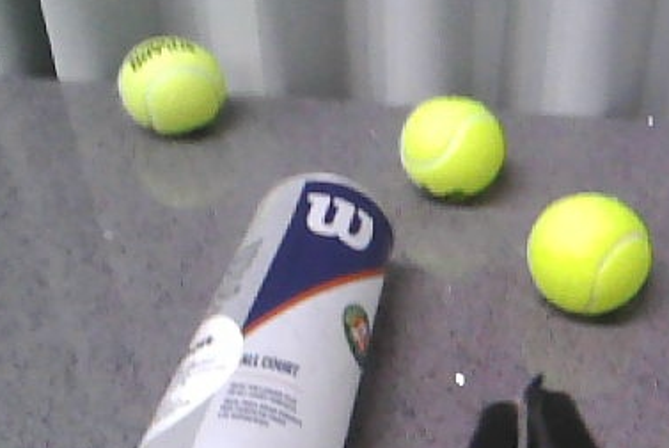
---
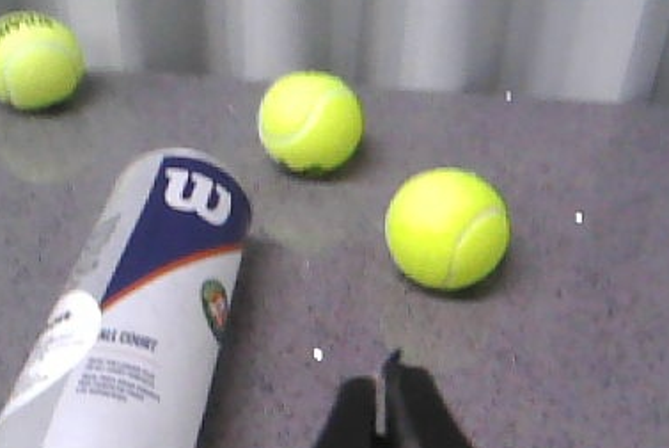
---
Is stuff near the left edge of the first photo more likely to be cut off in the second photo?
yes
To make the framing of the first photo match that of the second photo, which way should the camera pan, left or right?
right
